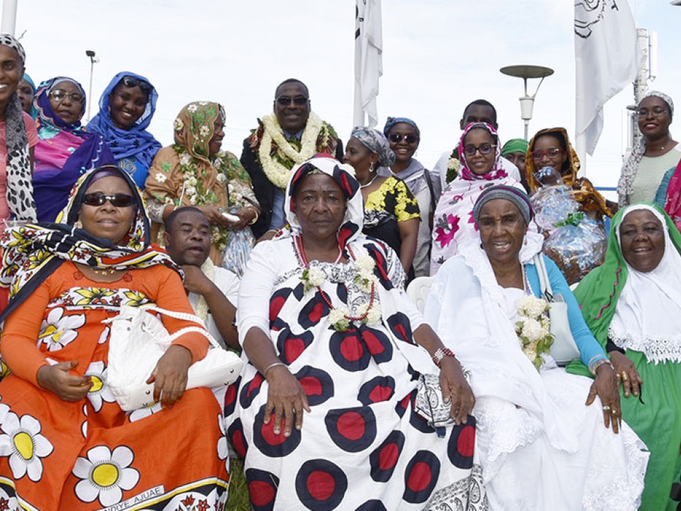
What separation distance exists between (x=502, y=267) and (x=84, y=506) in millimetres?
2503

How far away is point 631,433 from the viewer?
3.69 meters

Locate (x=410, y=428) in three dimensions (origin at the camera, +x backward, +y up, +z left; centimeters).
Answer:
(-342, -78, -32)

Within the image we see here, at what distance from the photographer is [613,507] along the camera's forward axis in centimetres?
354

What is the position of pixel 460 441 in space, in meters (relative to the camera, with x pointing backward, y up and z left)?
(-3.49, -0.85, -0.55)

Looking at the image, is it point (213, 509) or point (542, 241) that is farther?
point (542, 241)

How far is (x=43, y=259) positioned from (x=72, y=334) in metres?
0.41

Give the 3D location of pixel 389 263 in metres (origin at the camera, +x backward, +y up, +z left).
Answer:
(-4.12, -0.04, -0.26)

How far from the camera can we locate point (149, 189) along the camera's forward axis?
515 cm

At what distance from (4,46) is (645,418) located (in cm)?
394

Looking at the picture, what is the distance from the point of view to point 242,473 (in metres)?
4.55

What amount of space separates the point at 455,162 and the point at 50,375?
4.18 m

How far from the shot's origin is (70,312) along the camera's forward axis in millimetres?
3511

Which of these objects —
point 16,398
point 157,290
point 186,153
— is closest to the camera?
point 16,398

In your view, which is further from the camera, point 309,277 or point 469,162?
point 469,162

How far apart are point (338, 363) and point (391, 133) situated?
11.3 ft

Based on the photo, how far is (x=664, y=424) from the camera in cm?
383

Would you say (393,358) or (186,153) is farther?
(186,153)

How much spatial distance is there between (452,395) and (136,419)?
1.43 metres

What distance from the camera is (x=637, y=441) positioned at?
12.1ft

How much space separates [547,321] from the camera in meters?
4.05

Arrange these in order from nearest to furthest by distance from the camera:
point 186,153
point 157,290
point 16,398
point 16,398
point 157,290
point 186,153

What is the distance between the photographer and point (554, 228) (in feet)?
17.6
